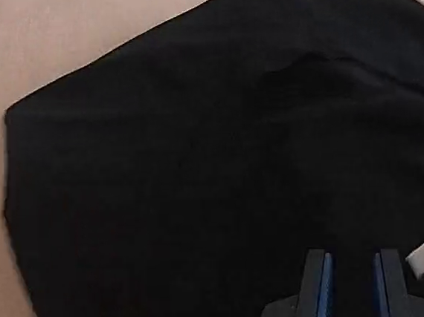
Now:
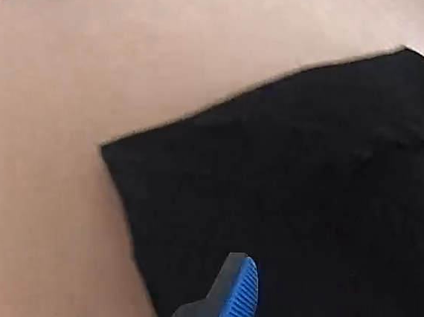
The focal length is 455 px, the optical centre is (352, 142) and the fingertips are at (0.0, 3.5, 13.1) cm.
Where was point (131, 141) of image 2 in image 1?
[34, 97]
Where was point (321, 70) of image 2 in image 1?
out of view
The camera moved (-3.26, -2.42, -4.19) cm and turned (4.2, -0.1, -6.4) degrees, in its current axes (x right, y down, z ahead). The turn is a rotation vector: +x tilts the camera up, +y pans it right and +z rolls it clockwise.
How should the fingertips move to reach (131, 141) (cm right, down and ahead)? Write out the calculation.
Match in image 1: (34, 97)
Lens distortion: too large to triangulate
Depth by eye ~ 23.7 cm
Right of the camera ~ -12.6 cm
Down from the camera ~ -0.1 cm
Offset = (right, down, depth) - fingertips = (-12.6, -0.1, 23.7) - (0.0, 3.5, 13.1) = (-12.6, -3.6, 10.6) cm
Is that point where the fingertips would close? no
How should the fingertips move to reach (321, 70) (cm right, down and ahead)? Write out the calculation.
Match in image 1: out of view, so can't triangulate
Depth by eye ~ 30.8 cm
Right of the camera = (x - centre x) * depth / focal length = (321 - 352) * 30.8 / 455 = -2.1 cm
Down from the camera = (y - centre y) * depth / focal length = (70 - 142) * 30.8 / 455 = -4.9 cm
Offset = (right, down, depth) - fingertips = (-2.1, -4.9, 30.8) - (0.0, 3.5, 13.1) = (-2.1, -8.4, 17.7) cm
Is that point where the fingertips would close? no
